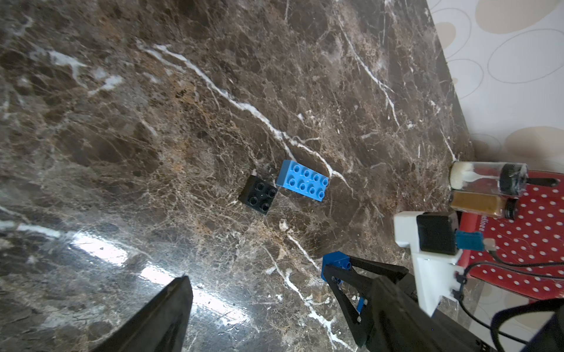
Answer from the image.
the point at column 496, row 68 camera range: 42 cm.
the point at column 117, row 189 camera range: 17 cm.
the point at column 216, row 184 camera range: 21 cm.
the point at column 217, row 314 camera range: 23 cm.
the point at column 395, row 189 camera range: 37 cm.
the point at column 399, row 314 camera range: 7 cm.
